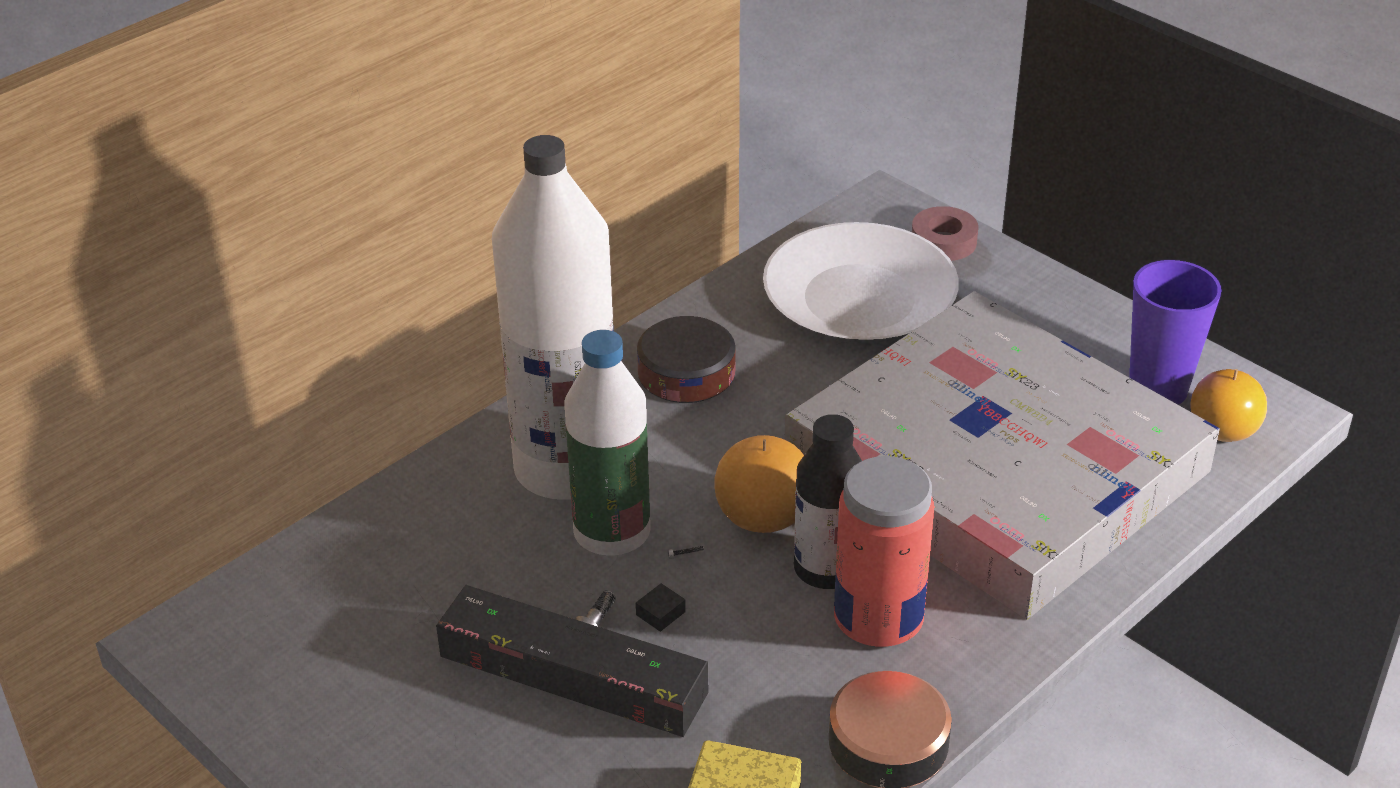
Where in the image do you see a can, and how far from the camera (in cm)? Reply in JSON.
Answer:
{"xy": [686, 359], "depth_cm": 167.1}

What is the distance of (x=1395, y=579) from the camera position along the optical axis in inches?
80.14

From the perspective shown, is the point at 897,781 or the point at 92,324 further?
the point at 92,324

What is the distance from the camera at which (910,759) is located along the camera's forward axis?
1.342 metres

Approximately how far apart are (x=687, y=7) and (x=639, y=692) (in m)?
0.820

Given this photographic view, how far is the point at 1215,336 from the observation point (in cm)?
205.8

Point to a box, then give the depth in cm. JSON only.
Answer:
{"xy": [574, 660], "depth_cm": 141.0}

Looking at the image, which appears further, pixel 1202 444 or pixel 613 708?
pixel 1202 444

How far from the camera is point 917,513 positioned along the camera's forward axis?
1382 millimetres

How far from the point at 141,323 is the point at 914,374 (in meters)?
0.646

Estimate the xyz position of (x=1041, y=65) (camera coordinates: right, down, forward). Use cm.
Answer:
(35.8, -34.5, 205.6)

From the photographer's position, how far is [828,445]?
4.695 feet

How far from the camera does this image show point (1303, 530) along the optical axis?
209.7 centimetres

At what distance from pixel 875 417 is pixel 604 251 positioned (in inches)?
10.93

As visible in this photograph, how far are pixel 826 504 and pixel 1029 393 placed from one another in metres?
0.251

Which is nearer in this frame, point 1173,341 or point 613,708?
point 613,708

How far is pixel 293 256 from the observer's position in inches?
67.88

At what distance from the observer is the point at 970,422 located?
62.39 inches

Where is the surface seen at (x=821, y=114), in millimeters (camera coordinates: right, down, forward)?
(205, -471, 3305)
